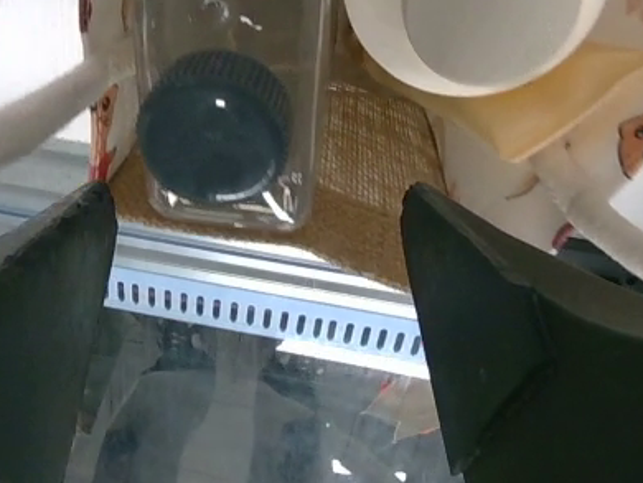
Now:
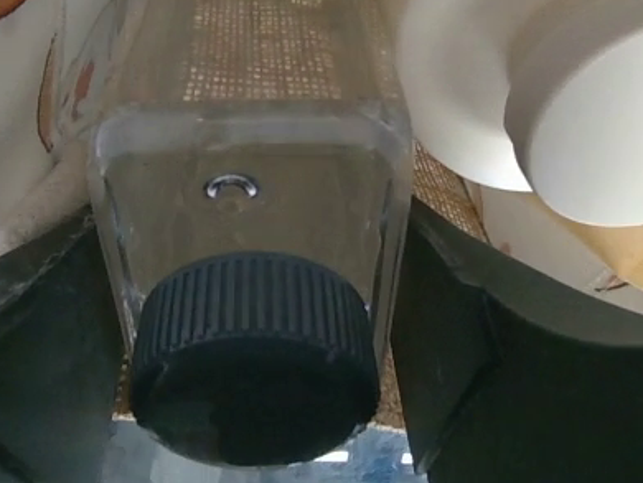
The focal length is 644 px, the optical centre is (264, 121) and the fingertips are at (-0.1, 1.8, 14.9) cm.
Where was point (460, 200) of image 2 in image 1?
[431, 159]
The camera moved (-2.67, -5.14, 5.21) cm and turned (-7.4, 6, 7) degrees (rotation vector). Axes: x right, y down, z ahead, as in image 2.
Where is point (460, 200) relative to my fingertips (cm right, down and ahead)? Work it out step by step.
Match in image 1: (431, 159)
Lens distortion: small
Corrected for the turn = (431, 159) rotated by (7.4, -6, -7) degrees = (359, 60)
Disparity in y = 60 - 200 = -140 px
Pixels from centre = 60 - 121 = -61 px
Depth = (focal length × move down - pixels from centre × move ahead) / disparity = (644 × (-5.14) - (-61) × 5.21) / (-140) = (-3310.16 - (-317.81)) / (-140) = -2992.35 / (-140) = 21.4 cm
Right of the camera = (x - centre x) × depth / focal length = (460 - 264) × 21.4 / 644 = 6.5 cm
Down from the camera = (y - centre y) × depth / focal length = (200 - 121) × 21.4 / 644 = 2.6 cm
From the fingertips = (right, down, depth) - fingertips = (6.5, 2.6, 21.4) - (-0.1, 1.8, 14.9) = (6.6, 0.8, 6.5) cm
Is that point where the fingertips would close? no
